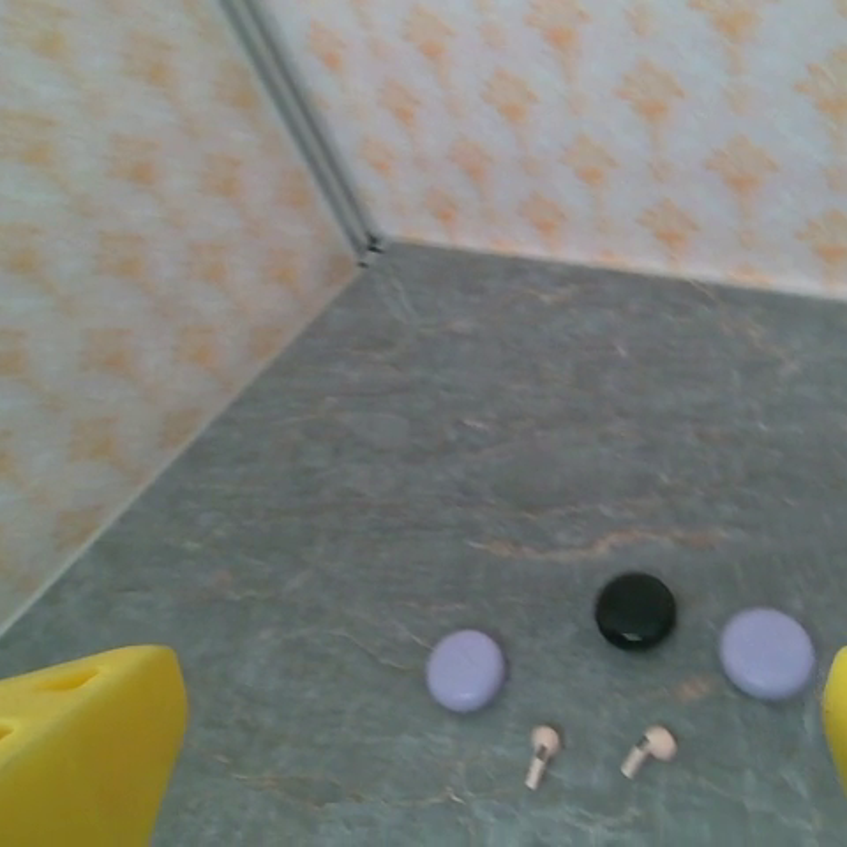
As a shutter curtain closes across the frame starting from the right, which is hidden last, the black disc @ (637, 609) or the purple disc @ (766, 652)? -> the black disc
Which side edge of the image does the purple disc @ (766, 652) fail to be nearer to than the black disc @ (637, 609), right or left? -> left
